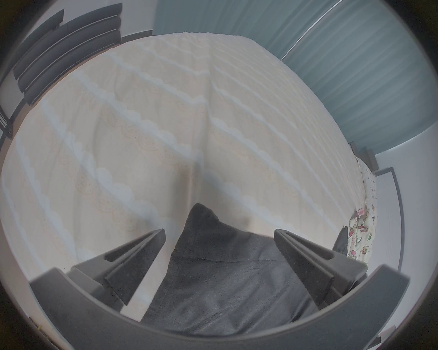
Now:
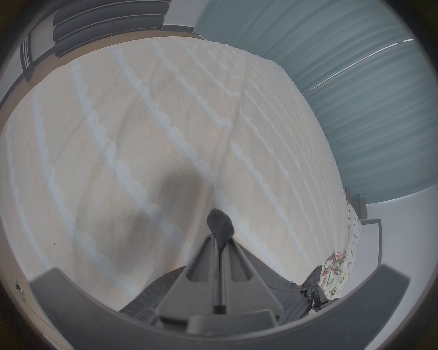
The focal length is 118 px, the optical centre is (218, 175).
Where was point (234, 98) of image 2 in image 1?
[204, 76]
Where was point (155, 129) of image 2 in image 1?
[127, 127]
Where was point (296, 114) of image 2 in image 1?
[278, 78]
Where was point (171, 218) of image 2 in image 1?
[163, 211]
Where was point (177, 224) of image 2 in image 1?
[171, 216]
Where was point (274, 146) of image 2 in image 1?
[261, 112]
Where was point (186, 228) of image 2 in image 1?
[182, 218]
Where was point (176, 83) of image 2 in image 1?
[139, 80]
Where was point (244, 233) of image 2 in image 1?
[252, 210]
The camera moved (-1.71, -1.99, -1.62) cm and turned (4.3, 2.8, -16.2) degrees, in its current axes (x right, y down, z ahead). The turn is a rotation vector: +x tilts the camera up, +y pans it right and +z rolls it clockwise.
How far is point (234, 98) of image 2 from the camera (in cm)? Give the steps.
Match in image 1: (204, 76)
Lens distortion: too large to triangulate
Depth by eye ≈ 21.1 cm
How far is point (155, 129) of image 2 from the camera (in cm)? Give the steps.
Match in image 1: (127, 127)
Lens distortion: too large to triangulate
Depth by eye ≈ 12.8 cm
